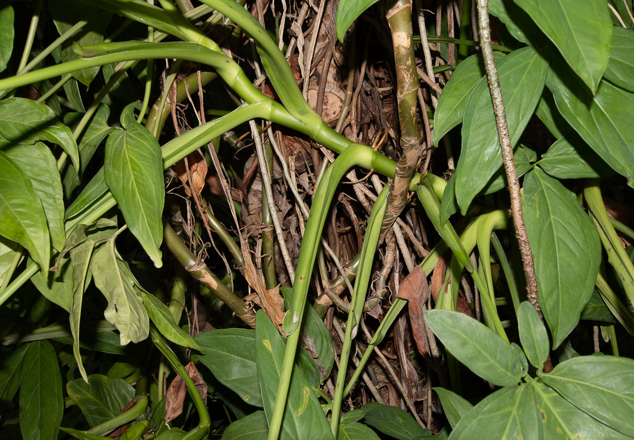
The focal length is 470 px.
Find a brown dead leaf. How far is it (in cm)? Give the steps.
Position in the image: (416, 307)
Opposite edges: (414, 267), (426, 360)
Size in pixels = sqrt((426 - 414)**2 + (360 - 267)**2) = 94 px
Physical size ~ 11.4 cm
Distance from the camera = focal length * physical size / size in pixels = 470 * 11.4 / 94 = 57.0 cm
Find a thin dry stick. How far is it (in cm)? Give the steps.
Position in the image: (271, 200)
Opposite edges: (251, 120), (291, 284)
Size in pixels = sqrt((291 - 251)**2 + (284 - 120)**2) = 169 px
Physical size ~ 22.7 cm
Distance from the camera = focal length * physical size / size in pixels = 470 * 22.7 / 169 = 63.1 cm
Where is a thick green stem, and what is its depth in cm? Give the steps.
Position in the image: (206, 275)
Opposite edges: (163, 228), (254, 324)
Size in pixels = sqrt((254 - 163)**2 + (324 - 228)**2) = 132 px
Physical size ~ 18.4 cm
Distance from the camera = focal length * physical size / size in pixels = 470 * 18.4 / 132 = 65.5 cm
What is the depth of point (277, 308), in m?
0.634
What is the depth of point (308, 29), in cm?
64.5
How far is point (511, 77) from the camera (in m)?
0.411
